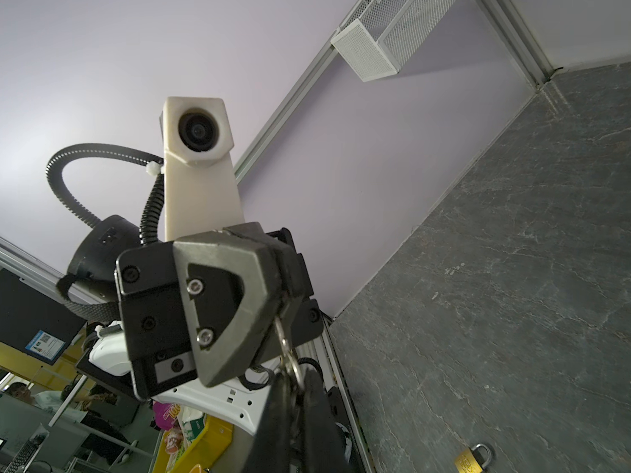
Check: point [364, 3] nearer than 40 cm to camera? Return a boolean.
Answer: false
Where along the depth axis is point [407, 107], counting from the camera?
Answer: 63.2 cm
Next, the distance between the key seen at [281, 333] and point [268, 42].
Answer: 60.2 cm
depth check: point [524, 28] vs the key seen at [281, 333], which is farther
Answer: point [524, 28]
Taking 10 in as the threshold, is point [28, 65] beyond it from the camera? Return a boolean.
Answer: true
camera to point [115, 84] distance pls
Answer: 51.9 cm
